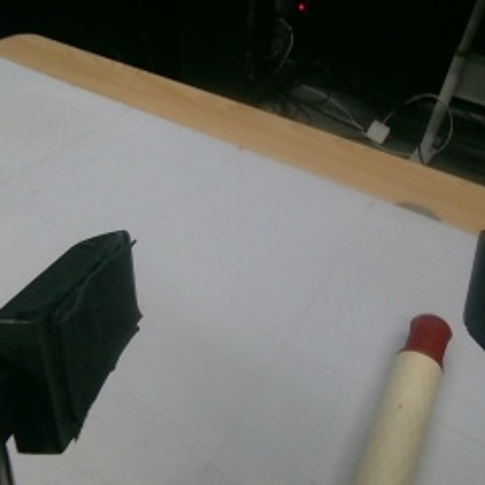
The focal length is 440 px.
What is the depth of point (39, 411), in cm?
6.6
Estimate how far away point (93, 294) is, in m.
0.077
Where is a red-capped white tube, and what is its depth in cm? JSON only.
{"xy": [429, 338], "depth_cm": 22.0}
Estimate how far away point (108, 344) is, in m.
0.083
